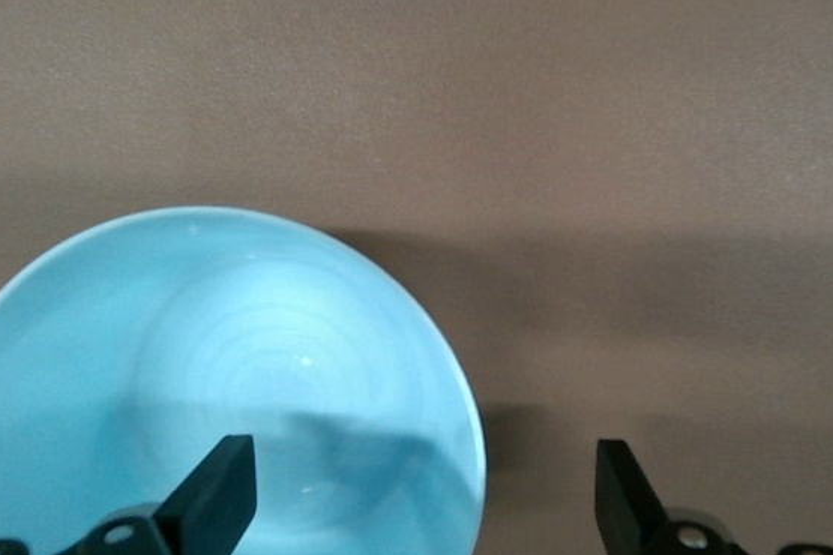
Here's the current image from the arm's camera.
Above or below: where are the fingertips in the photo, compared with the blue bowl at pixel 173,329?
Below.

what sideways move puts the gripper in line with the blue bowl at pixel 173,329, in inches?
Left by 2.9 in.

